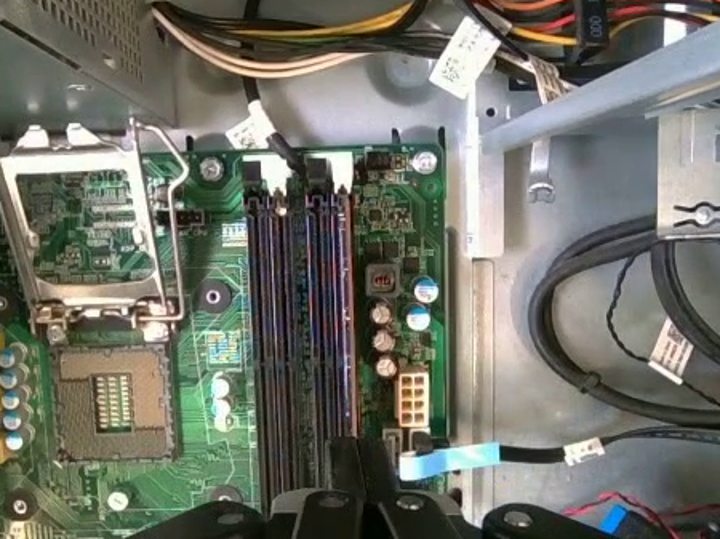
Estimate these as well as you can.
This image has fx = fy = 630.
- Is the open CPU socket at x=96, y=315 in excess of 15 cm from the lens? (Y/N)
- Y
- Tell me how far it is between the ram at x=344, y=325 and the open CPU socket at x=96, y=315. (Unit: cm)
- 8 cm
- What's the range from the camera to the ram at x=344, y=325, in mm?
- 210 mm
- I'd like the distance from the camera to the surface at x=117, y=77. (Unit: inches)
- 6 in
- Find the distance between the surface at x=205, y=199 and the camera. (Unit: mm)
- 212 mm
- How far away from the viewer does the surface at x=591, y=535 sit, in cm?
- 11 cm
